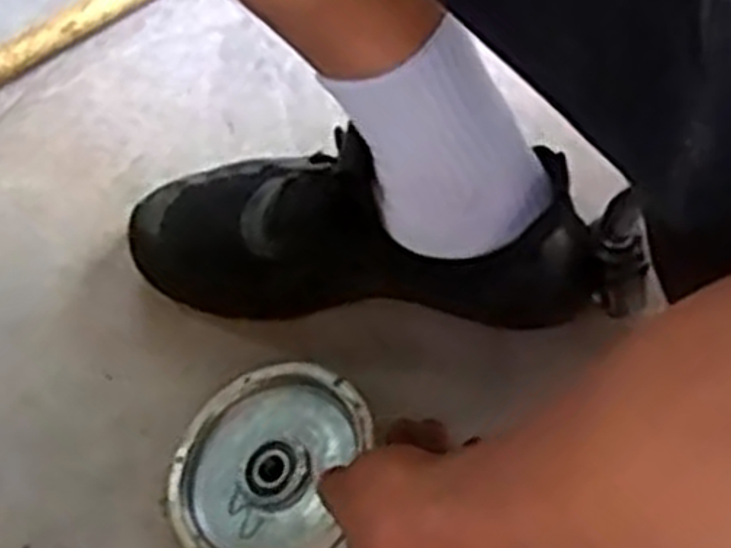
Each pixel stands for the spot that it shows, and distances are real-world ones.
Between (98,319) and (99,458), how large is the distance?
9.4 centimetres

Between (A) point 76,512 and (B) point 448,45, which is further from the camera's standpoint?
(A) point 76,512

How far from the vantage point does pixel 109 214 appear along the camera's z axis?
2.423 feet

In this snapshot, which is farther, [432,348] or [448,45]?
[432,348]

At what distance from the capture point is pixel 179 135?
2.500 feet

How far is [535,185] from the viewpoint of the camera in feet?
2.01

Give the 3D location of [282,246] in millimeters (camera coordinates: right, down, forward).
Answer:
(-48, -15, 635)

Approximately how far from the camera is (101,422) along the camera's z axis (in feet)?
2.25

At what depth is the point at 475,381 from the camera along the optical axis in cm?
68.2

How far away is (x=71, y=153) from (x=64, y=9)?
0.389 feet

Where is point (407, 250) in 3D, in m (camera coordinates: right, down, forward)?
(0.024, -0.012, 0.613)

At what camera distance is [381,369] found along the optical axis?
2.268 feet

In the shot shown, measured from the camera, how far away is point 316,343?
2.284ft

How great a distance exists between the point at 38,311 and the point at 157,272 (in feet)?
0.33

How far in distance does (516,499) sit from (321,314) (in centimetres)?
32.8

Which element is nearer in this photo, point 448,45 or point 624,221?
point 448,45

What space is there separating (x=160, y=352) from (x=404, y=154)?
22.4 centimetres

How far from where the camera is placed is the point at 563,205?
0.62 meters

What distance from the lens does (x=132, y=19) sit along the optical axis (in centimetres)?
80.1

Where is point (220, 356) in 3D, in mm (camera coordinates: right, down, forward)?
(-94, 54, 698)

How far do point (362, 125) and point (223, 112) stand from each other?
8.45 inches
